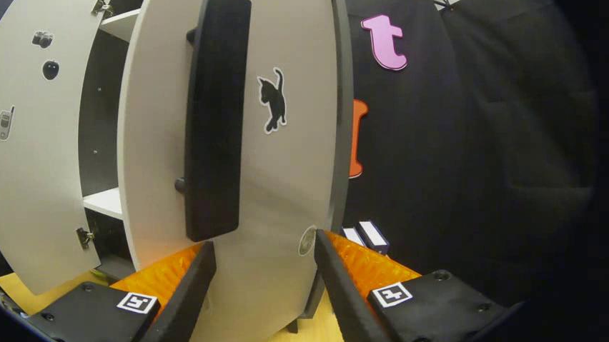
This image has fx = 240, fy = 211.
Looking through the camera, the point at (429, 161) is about 81.4 cm away.
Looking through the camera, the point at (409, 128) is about 78.8 cm away.
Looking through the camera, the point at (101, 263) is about 34.2 cm away.
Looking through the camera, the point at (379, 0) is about 71.2 cm away.
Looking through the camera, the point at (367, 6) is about 71.3 cm away.
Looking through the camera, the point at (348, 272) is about 10.4 cm away.
